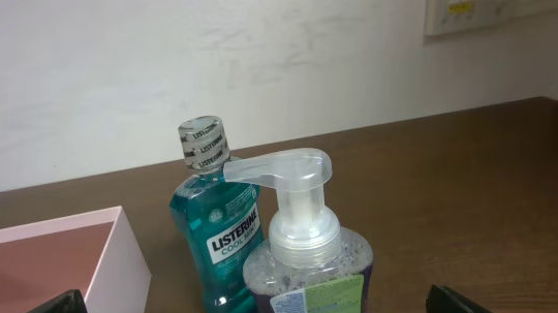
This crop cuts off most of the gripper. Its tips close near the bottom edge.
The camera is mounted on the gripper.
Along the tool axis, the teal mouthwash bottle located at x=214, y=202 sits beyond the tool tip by 137 millimetres.
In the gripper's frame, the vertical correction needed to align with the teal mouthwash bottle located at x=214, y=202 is 38 millimetres down.
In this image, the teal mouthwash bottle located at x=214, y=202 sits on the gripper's left.
